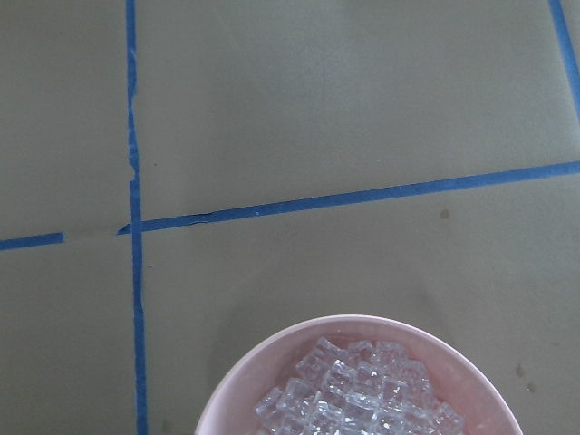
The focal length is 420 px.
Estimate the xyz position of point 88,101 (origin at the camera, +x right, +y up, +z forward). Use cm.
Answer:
(-20.3, 11.5, 41.9)

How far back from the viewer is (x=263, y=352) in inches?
10.55

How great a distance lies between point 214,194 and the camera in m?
0.39

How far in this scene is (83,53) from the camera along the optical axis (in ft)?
1.41

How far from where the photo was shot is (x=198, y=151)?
396 mm

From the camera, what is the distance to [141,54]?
0.42 metres

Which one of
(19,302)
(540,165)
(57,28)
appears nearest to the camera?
(540,165)

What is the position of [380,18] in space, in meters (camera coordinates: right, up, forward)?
(0.085, 0.188, 0.399)

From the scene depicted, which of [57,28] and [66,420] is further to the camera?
[57,28]

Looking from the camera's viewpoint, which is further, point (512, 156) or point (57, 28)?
point (57, 28)

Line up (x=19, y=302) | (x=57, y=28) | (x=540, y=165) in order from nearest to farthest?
(x=540, y=165)
(x=19, y=302)
(x=57, y=28)

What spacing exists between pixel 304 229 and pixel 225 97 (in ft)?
0.49

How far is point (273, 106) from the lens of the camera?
0.40 meters

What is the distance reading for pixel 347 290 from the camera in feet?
1.18

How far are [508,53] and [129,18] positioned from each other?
372mm

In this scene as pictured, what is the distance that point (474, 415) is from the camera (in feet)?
0.90

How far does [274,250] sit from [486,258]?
7.06 inches

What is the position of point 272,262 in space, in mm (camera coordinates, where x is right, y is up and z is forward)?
(-17, -41, 370)

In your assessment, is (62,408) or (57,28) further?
(57,28)

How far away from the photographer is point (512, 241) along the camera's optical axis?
350mm

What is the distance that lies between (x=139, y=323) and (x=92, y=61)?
0.879ft

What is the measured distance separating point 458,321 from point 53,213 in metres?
0.38

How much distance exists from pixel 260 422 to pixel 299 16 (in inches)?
14.32
